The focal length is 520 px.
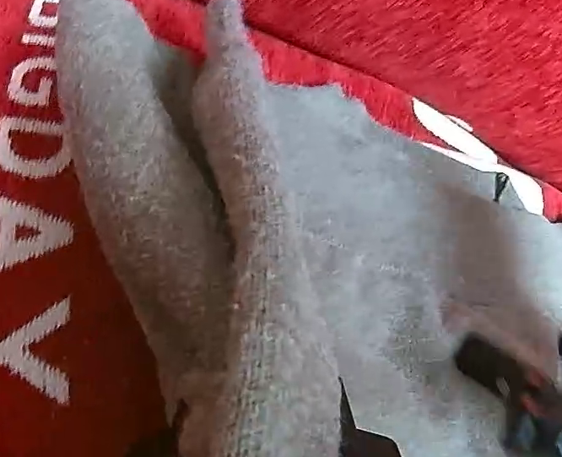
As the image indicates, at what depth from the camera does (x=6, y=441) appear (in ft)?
0.41

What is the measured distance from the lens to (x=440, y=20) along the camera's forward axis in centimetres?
24.9

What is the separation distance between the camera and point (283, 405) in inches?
3.44

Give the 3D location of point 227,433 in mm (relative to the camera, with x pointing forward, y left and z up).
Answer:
(81, 9, -34)

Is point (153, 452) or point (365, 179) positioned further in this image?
point (365, 179)

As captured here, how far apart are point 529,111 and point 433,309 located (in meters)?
0.16

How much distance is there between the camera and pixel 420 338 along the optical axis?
217 mm

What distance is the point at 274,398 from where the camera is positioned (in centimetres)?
8.7

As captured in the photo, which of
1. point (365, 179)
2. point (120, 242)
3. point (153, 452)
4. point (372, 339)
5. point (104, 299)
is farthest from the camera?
point (365, 179)

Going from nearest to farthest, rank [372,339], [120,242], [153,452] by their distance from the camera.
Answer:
[153,452] → [120,242] → [372,339]

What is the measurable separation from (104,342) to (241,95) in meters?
0.09

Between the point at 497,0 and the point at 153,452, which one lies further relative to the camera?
the point at 497,0

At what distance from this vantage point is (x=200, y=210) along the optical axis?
129 mm

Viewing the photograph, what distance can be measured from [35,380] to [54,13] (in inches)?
6.63

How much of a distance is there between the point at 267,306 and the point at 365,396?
0.344 ft

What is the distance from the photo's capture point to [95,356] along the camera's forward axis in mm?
151

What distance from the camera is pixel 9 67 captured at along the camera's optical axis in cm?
18.9

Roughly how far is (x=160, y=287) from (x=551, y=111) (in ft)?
0.94

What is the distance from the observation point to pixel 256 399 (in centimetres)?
8.6

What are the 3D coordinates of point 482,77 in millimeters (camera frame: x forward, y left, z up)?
(282, -119, 90)

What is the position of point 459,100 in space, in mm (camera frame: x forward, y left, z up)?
(306, -112, 81)

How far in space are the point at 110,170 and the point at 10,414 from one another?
0.253 ft

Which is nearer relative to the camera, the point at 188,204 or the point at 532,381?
the point at 188,204
